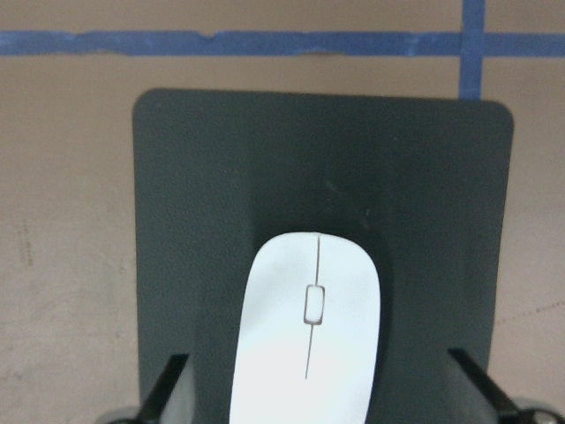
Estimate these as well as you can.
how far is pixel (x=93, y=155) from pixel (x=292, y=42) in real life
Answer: About 0.096 meters apart.
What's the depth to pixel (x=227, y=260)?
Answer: 0.182 meters from the camera.
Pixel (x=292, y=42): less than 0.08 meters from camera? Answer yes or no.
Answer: No.
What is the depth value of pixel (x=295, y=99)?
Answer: Estimated at 0.172 meters.
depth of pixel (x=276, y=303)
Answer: Maybe 0.163 meters.
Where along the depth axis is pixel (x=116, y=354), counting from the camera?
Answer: Depth: 0.187 meters.
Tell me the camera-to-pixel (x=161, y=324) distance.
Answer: 0.185 meters or so.
